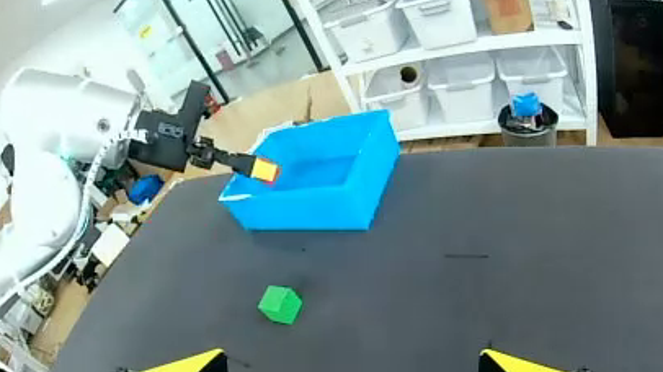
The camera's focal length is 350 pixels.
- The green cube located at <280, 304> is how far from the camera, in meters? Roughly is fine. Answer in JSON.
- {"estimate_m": 0.35}
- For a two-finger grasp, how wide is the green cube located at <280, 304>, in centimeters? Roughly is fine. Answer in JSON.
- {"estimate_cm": 4}
